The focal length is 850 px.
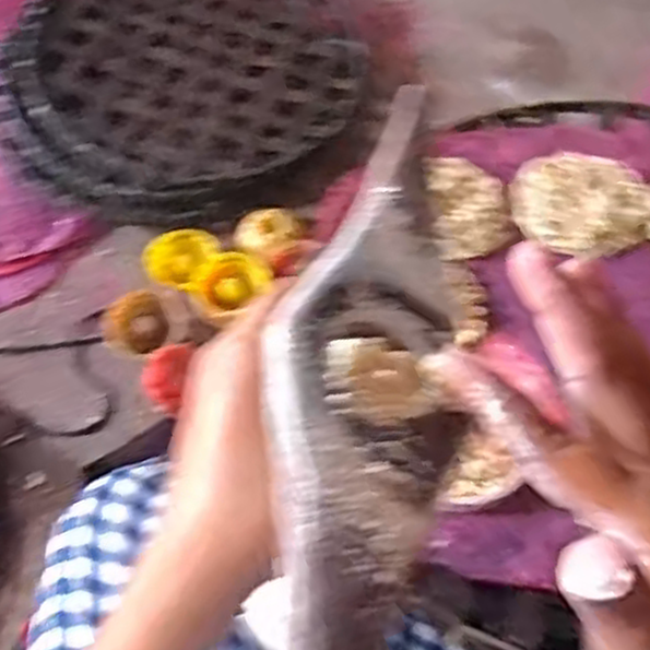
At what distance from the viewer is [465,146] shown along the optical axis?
582mm

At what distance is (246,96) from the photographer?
34.01 inches

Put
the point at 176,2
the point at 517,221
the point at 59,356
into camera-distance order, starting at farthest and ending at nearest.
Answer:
the point at 176,2, the point at 59,356, the point at 517,221

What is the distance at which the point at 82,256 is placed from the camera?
807mm

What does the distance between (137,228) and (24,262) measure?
0.113 meters

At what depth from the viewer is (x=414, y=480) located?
0.255m

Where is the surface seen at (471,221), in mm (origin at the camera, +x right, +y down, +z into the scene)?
(93, -67, 553)

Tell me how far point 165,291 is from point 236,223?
0.111 m

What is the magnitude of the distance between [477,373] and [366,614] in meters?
0.082

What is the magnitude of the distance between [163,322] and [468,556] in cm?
36.8

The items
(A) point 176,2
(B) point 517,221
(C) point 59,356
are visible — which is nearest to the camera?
(B) point 517,221

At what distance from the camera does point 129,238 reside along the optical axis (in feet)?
2.661

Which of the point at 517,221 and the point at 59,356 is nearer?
the point at 517,221

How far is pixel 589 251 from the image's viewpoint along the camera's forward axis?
0.549 m

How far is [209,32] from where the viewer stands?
2.965 feet

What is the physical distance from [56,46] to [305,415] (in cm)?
74.2

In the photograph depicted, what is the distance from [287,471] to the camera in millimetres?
244

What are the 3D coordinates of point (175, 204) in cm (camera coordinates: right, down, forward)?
(-14.5, -11.6, 80.6)

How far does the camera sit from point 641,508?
0.256 m

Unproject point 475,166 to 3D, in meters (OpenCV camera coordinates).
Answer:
(0.101, -0.107, 0.579)

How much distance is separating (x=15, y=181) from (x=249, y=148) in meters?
0.233
